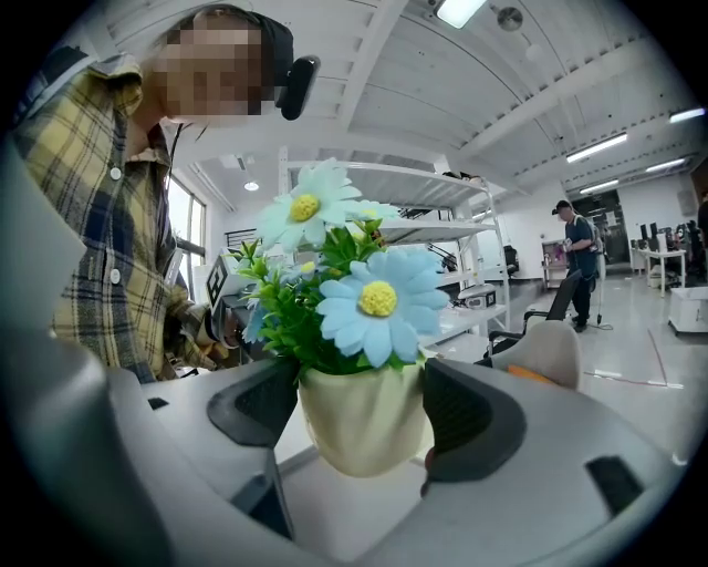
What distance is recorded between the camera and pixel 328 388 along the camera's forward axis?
66 millimetres

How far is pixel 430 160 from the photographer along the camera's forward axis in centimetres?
145.6

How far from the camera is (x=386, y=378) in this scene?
0.225ft

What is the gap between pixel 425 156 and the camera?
1.390m

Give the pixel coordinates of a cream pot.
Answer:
(360, 426)

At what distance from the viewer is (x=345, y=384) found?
66mm

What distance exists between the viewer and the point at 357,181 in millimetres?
914
